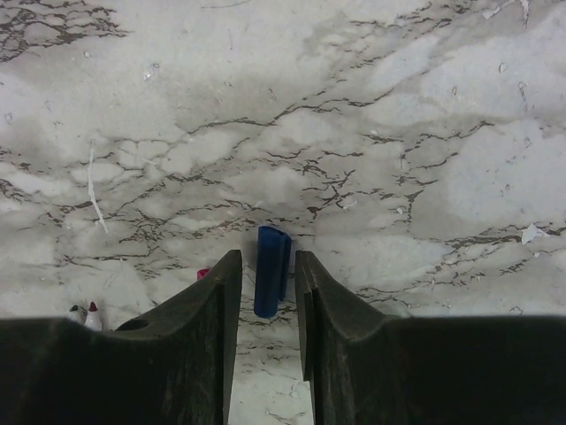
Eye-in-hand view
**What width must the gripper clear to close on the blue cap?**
0.015 m

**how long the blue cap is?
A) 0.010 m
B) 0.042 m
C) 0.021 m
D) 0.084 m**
B

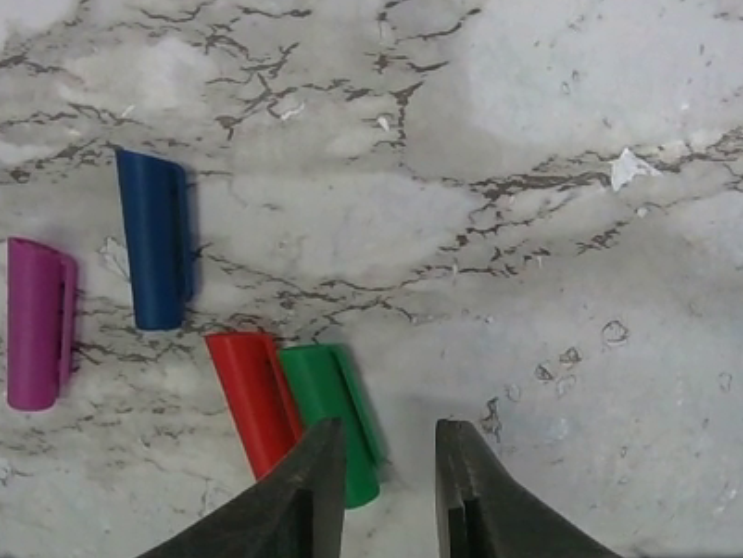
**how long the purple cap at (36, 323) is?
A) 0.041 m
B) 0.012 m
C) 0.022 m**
A

